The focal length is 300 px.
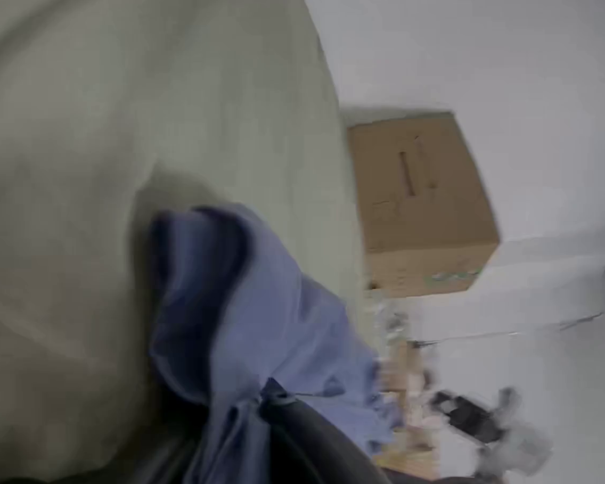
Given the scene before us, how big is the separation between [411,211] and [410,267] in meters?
0.196

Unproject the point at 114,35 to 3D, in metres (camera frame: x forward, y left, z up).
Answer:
(0.078, 0.063, 0.077)

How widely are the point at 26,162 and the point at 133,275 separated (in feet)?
0.162

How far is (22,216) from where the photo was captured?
4.9 cm

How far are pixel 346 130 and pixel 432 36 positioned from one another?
0.554m

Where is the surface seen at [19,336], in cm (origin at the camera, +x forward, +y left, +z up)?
(4.5, 6.2, -2.1)

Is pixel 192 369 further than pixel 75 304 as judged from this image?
Yes

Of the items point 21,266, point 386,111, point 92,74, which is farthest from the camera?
point 386,111

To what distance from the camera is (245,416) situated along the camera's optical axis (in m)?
0.078

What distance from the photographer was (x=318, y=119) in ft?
1.669

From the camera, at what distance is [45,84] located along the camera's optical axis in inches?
2.11

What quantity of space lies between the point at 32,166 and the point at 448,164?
4.031ft

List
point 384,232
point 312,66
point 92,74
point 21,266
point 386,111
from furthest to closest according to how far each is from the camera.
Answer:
point 386,111, point 384,232, point 312,66, point 92,74, point 21,266

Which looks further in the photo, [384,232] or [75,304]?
[384,232]

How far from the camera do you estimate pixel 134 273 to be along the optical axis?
3.43 inches

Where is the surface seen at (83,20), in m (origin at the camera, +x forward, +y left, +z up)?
(0.063, 0.066, 0.076)

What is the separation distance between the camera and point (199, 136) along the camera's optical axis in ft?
0.434

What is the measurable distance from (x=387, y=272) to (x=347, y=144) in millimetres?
502

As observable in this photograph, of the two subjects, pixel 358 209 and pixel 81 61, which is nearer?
pixel 81 61

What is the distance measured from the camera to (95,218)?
0.072m

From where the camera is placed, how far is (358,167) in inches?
45.93

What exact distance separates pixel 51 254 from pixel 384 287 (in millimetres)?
1249

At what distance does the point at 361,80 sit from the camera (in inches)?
41.09
